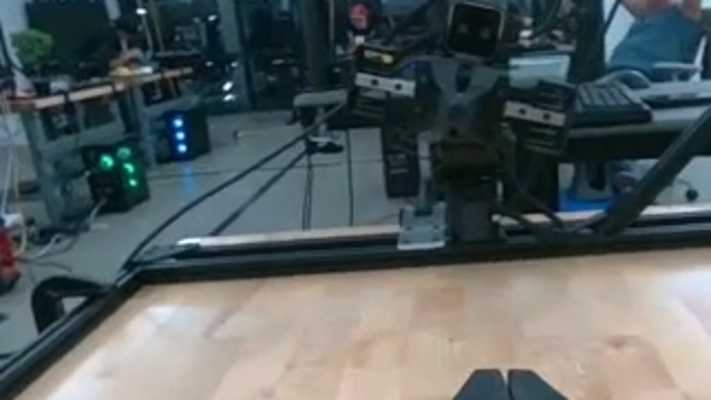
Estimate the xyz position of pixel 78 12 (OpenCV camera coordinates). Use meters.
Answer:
(-1.724, -1.165, 4.895)

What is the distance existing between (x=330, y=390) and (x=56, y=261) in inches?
148.79

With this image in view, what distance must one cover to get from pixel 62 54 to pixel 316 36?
12.902ft

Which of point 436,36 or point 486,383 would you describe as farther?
point 436,36

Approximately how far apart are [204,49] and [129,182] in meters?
1.06

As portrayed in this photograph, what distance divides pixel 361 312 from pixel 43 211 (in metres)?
4.22

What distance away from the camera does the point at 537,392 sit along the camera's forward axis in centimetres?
9.2

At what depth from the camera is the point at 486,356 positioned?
530 millimetres

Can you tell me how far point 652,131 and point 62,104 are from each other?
3.85 meters

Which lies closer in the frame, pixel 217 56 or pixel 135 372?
pixel 135 372

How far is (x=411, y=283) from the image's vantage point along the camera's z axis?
708 millimetres

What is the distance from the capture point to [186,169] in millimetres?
5306

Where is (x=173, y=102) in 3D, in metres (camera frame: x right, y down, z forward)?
(-1.222, -0.646, 5.167)

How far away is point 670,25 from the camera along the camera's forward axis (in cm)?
259.6

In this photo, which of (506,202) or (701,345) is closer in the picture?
(701,345)

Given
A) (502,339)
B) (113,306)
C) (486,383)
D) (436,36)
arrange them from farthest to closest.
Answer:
1. (113,306)
2. (436,36)
3. (502,339)
4. (486,383)

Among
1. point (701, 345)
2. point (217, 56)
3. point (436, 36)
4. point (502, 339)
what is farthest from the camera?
point (217, 56)

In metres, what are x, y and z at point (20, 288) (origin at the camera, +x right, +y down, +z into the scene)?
(-1.634, 0.446, 3.695)

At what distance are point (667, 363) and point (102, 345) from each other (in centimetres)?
47.7

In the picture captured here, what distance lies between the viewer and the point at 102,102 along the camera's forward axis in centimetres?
500.6

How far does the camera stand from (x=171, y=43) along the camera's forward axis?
17.217ft

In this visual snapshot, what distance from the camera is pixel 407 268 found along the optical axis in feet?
2.48

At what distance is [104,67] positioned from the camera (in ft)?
16.20
